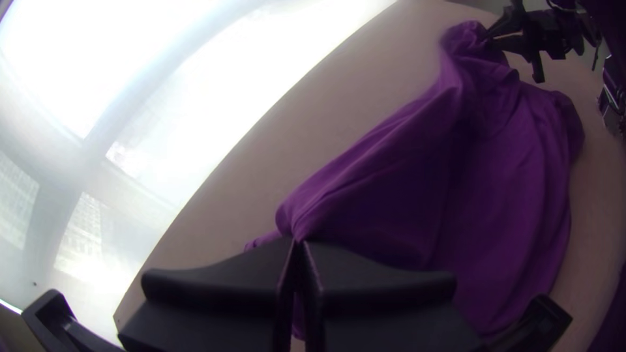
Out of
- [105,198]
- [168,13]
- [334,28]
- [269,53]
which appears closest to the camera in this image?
[168,13]

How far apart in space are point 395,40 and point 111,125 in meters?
0.579

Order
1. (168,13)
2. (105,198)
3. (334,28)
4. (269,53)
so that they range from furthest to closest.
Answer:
1. (334,28)
2. (269,53)
3. (105,198)
4. (168,13)

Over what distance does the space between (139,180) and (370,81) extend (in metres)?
0.474

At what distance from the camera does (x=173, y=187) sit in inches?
17.60

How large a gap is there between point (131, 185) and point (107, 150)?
0.302 feet

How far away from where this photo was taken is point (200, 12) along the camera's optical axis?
1.050 ft

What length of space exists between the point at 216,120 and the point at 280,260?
0.457m

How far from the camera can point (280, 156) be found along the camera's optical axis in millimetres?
315

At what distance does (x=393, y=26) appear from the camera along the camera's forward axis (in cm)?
39.6

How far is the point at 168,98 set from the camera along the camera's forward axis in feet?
1.200

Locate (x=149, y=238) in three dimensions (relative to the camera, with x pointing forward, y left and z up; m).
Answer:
(0.442, 0.353, -0.140)

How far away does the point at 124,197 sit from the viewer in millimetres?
368

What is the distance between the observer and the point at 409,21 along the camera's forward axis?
388mm

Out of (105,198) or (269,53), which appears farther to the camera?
(269,53)

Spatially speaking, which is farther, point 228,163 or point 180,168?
point 180,168

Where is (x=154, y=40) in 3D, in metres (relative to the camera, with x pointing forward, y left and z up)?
(0.291, 0.261, 0.257)

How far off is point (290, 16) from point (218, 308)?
1.971 feet

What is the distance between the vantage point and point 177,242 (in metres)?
0.313

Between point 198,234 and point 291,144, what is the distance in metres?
0.191

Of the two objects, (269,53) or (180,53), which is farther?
(269,53)

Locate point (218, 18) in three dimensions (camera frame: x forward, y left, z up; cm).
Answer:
(35.2, 16.0, 33.2)

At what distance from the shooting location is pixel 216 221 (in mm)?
301
